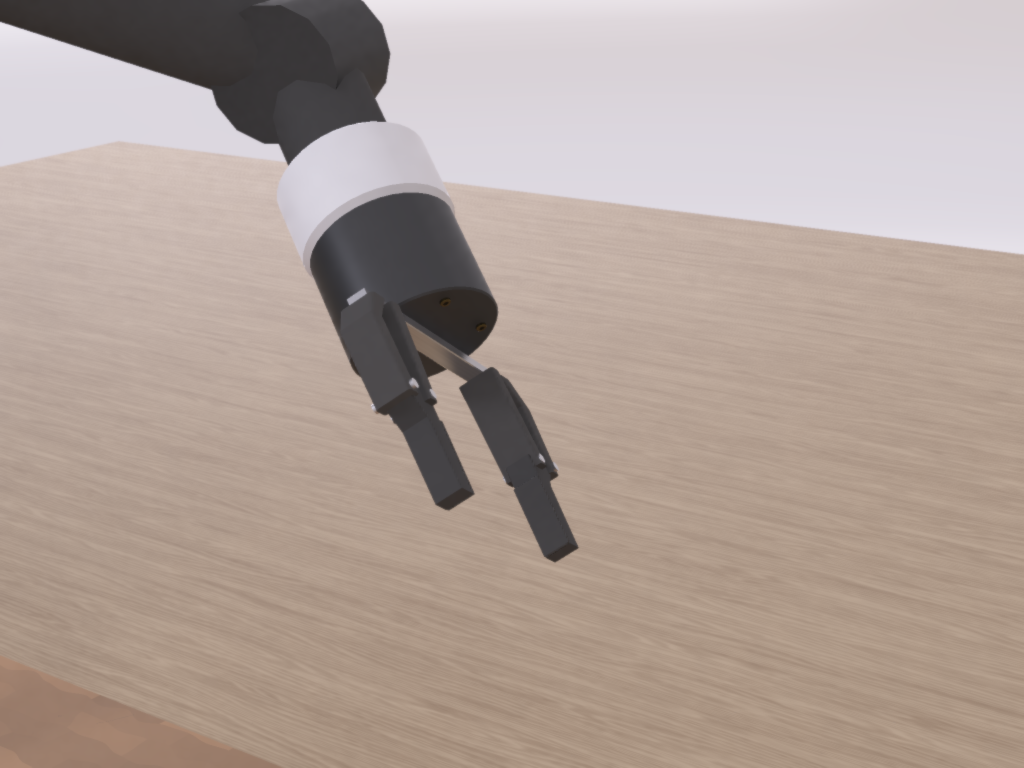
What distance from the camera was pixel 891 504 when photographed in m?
3.348

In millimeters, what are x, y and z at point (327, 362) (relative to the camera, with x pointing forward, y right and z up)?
(4316, -445, 52)

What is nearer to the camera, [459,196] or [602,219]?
[602,219]

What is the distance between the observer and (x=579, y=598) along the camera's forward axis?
3.003 m

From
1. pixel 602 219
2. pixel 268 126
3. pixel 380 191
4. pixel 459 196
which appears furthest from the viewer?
pixel 459 196

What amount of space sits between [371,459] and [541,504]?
2898mm

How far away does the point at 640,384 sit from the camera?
160.45 inches

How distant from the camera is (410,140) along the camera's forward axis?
811 millimetres

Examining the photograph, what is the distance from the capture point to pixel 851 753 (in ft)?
8.179

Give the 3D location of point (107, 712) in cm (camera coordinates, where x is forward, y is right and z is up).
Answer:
(123.5, -27.9, -22.7)

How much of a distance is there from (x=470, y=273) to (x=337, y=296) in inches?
2.32

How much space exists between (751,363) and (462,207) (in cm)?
192.6

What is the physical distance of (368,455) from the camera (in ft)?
12.116

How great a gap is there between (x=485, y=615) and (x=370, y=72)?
2.152 meters

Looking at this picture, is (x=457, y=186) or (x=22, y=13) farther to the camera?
(x=457, y=186)

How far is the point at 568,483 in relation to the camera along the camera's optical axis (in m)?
3.505

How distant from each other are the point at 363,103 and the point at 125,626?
7.440ft

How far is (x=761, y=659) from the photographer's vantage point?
9.090 ft

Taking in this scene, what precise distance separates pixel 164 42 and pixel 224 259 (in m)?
4.571

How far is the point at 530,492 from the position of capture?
0.793 m

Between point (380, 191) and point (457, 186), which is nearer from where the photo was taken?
point (380, 191)

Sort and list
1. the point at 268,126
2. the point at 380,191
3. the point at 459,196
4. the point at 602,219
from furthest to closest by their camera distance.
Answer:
1. the point at 459,196
2. the point at 602,219
3. the point at 268,126
4. the point at 380,191

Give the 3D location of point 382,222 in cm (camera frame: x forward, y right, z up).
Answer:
(77.7, -5.6, 7.0)
